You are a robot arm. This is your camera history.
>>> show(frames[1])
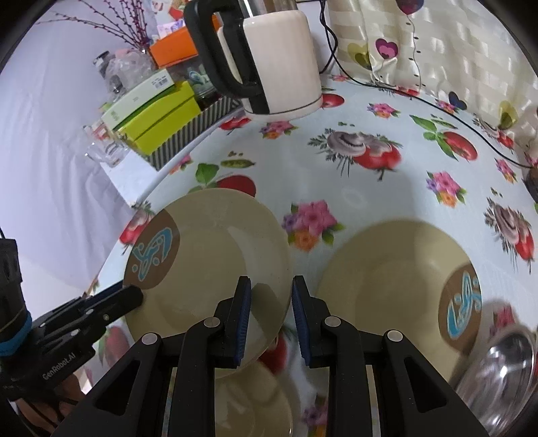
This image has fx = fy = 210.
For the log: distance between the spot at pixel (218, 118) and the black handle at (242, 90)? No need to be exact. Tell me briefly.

The distance is about 156 mm.

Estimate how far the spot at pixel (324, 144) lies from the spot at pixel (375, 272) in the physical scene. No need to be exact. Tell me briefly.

Close to 174 mm.

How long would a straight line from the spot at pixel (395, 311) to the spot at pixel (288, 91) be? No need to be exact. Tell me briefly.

approx 303 mm

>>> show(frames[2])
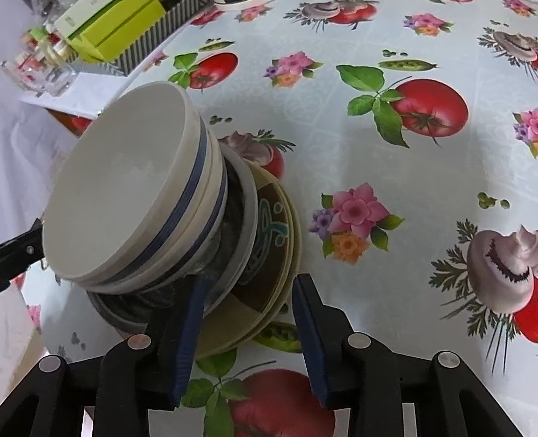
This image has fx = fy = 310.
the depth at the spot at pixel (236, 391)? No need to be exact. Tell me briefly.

About 171 mm.

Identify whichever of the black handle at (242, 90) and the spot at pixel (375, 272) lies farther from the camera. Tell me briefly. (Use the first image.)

The black handle at (242, 90) is the farther one.

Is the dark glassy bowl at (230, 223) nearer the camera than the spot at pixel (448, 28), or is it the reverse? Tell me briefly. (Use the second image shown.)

The dark glassy bowl at (230, 223) is nearer.

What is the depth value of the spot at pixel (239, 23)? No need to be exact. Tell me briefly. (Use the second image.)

363 mm or so.

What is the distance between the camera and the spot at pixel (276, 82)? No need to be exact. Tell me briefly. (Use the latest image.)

Estimated at 279 mm.

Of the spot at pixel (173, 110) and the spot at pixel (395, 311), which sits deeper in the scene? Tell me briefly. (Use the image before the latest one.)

The spot at pixel (173, 110), by depth.

